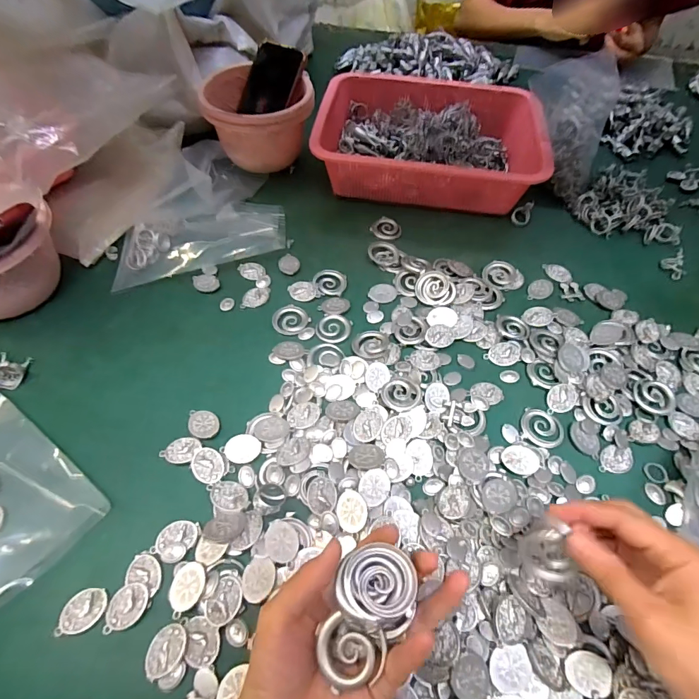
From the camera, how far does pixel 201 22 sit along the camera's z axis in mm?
574

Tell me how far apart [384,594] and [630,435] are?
0.303 m

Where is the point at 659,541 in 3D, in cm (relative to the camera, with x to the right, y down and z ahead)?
(17.1, 10.6, 23.6)

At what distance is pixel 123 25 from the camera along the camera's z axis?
0.563 metres

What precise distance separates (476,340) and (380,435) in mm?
157

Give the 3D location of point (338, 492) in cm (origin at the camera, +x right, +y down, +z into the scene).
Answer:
(-0.9, 12.0, 35.9)

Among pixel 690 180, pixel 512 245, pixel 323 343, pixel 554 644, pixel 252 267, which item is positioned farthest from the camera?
pixel 690 180

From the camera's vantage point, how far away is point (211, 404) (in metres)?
0.412

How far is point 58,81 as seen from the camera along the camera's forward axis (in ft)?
1.594

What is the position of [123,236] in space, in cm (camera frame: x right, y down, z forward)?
(-27.7, -13.8, 52.2)

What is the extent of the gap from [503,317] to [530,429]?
13.5 centimetres

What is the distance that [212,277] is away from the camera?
1.633ft

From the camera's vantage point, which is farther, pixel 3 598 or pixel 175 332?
pixel 175 332

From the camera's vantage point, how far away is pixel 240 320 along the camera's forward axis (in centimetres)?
47.1

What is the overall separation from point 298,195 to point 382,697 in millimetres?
558

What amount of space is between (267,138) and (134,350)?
0.324 metres

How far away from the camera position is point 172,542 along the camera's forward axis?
336 mm

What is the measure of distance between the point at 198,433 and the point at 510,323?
0.344m

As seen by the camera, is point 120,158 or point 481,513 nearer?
point 481,513

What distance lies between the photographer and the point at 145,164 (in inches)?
22.19

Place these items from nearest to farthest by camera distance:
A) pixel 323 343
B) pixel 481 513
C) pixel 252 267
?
1. pixel 481 513
2. pixel 323 343
3. pixel 252 267

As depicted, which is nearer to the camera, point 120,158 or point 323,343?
point 323,343

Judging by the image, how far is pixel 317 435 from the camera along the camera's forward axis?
39.0 cm
